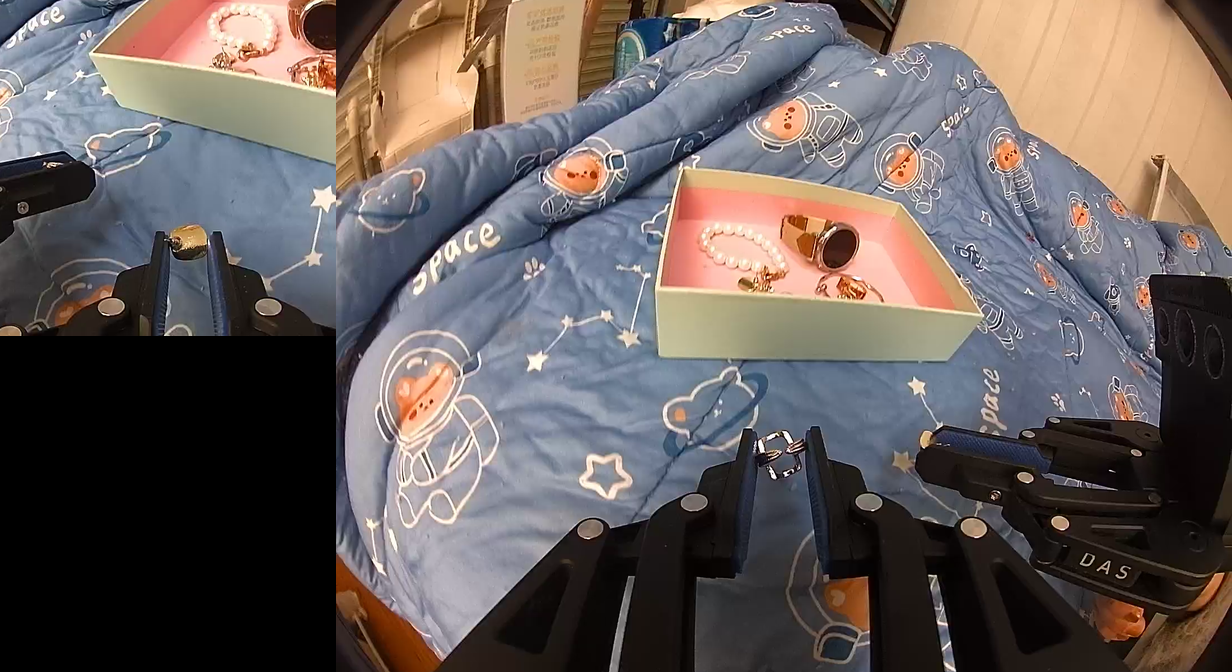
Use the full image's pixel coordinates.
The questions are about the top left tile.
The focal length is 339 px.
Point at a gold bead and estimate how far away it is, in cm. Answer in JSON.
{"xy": [190, 241], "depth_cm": 12.2}
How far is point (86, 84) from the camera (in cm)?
26.2
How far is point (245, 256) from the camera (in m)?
0.147
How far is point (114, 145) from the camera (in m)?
0.215
